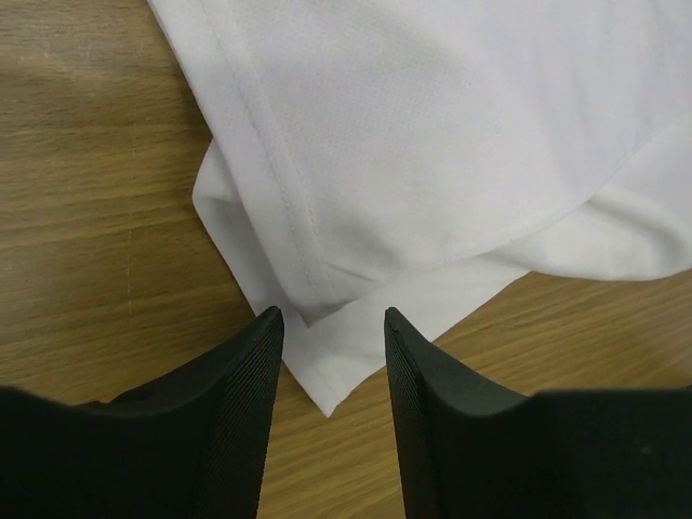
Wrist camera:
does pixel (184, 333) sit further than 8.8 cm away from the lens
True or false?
true
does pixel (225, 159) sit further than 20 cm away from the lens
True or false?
false
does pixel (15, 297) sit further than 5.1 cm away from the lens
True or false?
true
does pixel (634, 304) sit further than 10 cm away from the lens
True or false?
true
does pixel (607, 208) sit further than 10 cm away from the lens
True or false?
true
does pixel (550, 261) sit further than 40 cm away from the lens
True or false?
false
